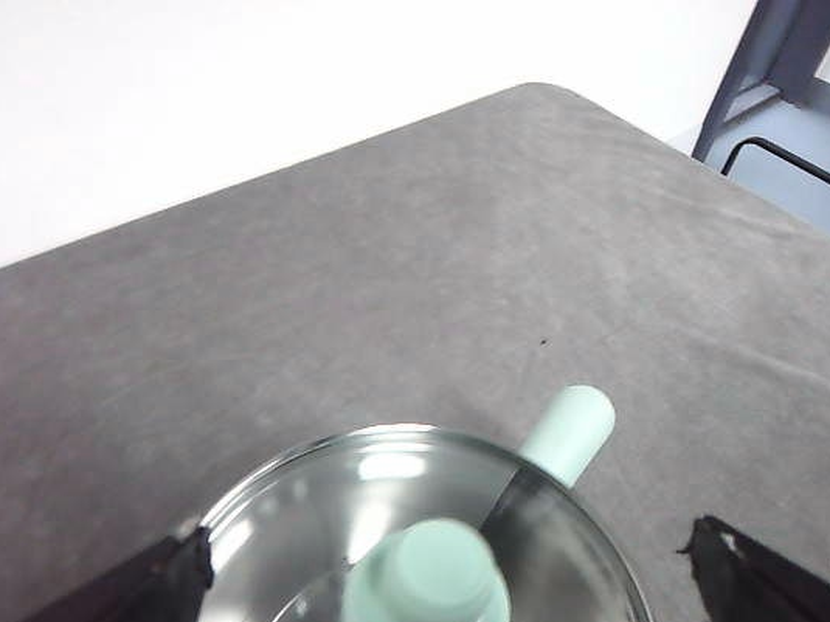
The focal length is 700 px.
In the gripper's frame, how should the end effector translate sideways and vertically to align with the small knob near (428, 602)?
left by 0.7 cm, then down by 5.3 cm
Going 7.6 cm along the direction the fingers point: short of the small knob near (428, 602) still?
no
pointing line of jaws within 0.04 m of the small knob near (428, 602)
no
